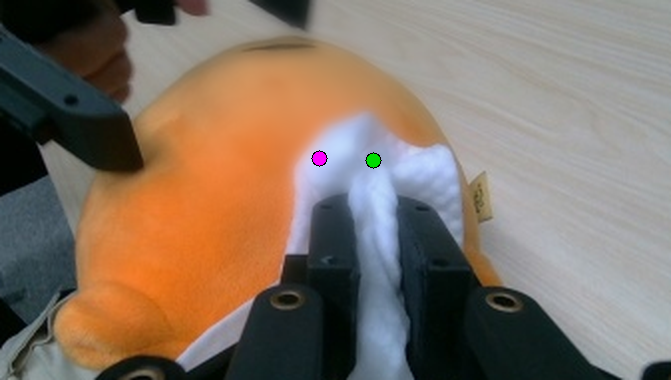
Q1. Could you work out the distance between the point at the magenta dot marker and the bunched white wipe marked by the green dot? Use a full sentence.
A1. The distance from the point at the magenta dot marker to the bunched white wipe marked by the green dot is 17 mm.

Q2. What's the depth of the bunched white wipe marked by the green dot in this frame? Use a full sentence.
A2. In camera coordinates, the bunched white wipe marked by the green dot has a depth of 122 mm.

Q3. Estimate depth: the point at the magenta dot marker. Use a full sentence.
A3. The photo places the point at the magenta dot marker at a depth of 114 mm.

